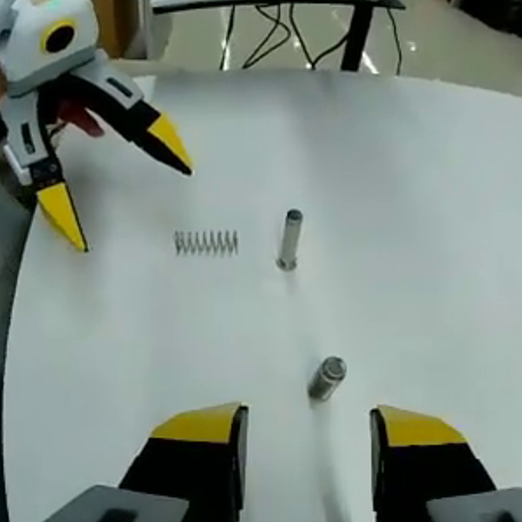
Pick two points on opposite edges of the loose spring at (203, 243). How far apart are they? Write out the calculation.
True size ≈ 5.3 cm
Endpoints: (174, 243), (237, 243)
Size in pixels = 237 − 174 = 63 px
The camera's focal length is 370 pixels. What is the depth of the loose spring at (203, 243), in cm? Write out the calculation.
Distance from the camera = focal length × true size / size in pixels = 370 × 5.3 / 63 = 31.1 cm
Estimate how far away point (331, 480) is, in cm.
20.8
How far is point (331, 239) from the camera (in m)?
0.322
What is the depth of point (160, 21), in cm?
191.6
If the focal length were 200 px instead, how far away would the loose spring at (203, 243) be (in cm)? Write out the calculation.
Distance from the camera = focal length × true size / size in pixels = 200 × 5.3 / 63 = 16.8 cm
